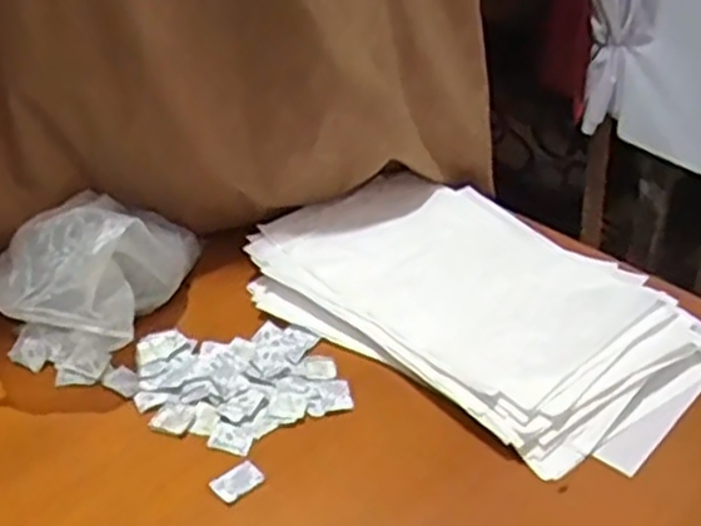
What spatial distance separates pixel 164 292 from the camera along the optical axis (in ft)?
2.955

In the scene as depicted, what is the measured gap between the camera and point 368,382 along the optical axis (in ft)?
2.750

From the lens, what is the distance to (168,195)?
958mm

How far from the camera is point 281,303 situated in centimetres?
91.5

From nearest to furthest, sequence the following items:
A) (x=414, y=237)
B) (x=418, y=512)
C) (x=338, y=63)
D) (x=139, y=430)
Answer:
(x=418, y=512)
(x=139, y=430)
(x=338, y=63)
(x=414, y=237)

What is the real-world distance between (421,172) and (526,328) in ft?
0.845

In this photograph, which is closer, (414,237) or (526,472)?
(526,472)

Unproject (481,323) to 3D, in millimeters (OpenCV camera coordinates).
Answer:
(131, 61, 872)

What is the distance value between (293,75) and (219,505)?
0.428 metres

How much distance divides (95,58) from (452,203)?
443mm

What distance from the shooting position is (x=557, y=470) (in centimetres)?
74.7

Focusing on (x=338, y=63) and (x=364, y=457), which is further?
(x=338, y=63)

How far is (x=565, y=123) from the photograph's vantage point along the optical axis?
1978mm

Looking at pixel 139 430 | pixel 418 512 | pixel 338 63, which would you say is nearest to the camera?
pixel 418 512

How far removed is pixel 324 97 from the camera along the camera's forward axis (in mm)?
908

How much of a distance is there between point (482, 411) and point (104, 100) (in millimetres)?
464

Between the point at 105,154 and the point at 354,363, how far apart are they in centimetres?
33.8

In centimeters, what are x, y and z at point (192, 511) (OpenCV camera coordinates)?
(-13.2, 20.8, 71.7)

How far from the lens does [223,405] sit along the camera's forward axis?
0.811 metres

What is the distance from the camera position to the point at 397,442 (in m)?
0.772

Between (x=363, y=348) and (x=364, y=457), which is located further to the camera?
(x=363, y=348)

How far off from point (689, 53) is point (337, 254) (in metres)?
0.548

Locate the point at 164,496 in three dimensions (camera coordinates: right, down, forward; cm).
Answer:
(-15.8, 19.9, 73.0)
